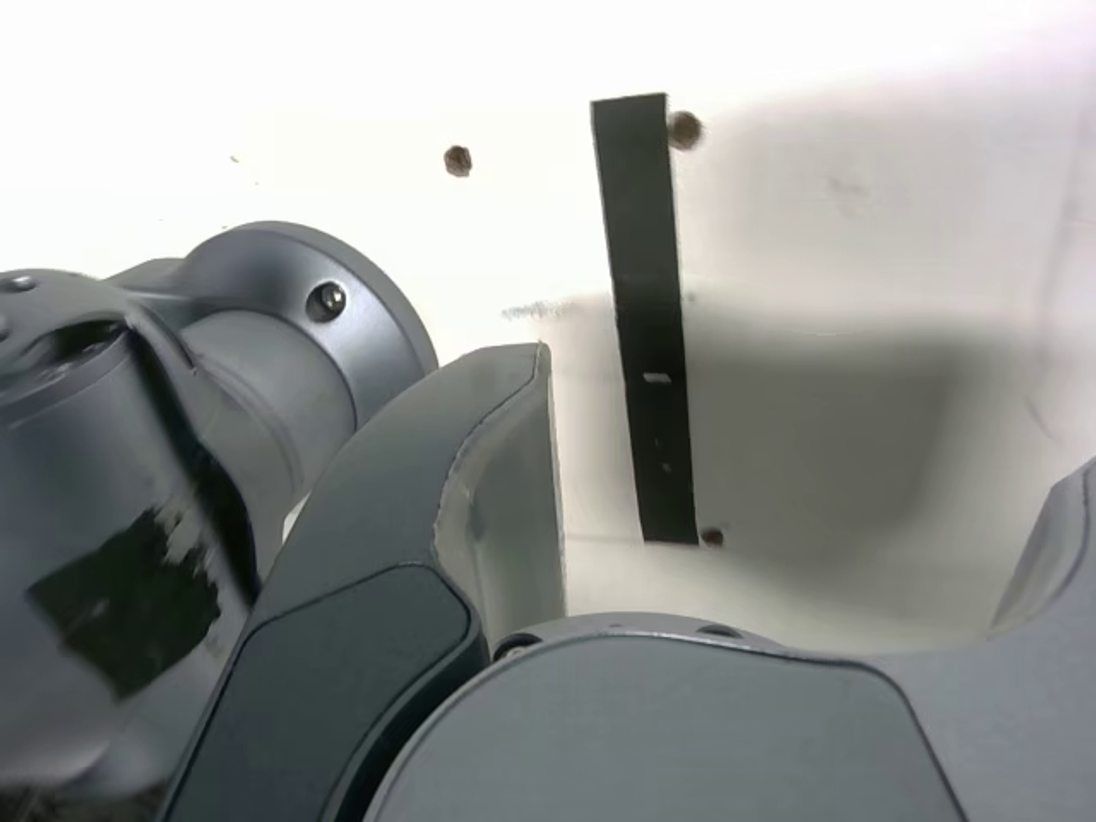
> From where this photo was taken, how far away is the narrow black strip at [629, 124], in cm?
17.3 centimetres
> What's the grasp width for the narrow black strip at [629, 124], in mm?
19 millimetres
